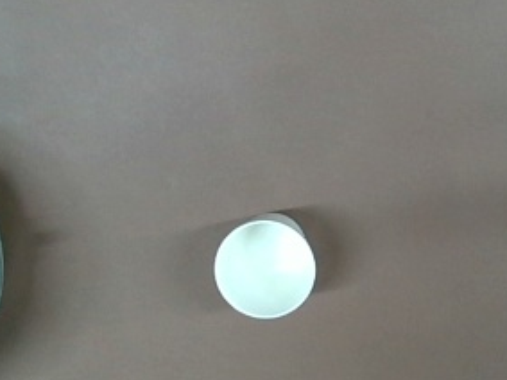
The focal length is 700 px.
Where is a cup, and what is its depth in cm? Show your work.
Position in the image: (266, 267)
Edges: (218, 291), (310, 246)
Size in the image = √((310 - 218)² + (291 - 246)²) = 102 px
Physical size ≈ 7.9 cm
Depth = focal length · physical size / size in the image = 700 · 7.9 / 102 = 54.2 cm
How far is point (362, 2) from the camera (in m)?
0.583
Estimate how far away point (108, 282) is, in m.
0.620
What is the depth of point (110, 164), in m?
0.606
